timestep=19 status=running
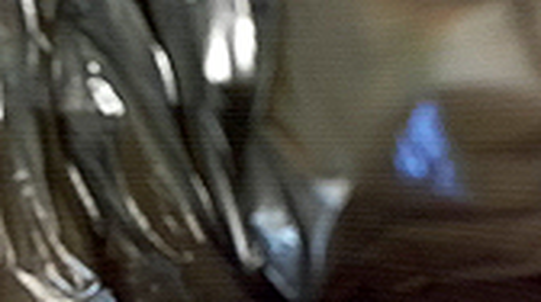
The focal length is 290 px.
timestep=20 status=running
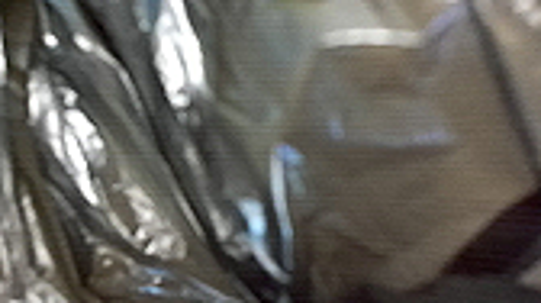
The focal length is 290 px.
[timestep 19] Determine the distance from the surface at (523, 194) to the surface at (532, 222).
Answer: 1.4 centimeters.
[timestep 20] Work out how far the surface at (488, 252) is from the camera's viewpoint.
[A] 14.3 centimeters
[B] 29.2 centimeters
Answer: [A] 14.3 centimeters
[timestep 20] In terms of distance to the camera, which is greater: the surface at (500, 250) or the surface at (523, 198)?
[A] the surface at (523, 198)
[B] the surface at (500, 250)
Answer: [A] the surface at (523, 198)
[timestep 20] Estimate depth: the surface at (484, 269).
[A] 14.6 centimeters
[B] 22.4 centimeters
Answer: [A] 14.6 centimeters
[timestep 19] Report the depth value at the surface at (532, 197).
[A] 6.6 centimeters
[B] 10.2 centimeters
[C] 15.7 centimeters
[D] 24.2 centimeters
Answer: [B] 10.2 centimeters
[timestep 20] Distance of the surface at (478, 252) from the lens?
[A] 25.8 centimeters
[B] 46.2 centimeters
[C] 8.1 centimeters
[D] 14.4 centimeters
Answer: [D] 14.4 centimeters
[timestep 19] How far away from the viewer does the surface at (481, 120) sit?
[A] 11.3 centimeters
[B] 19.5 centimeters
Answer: [A] 11.3 centimeters
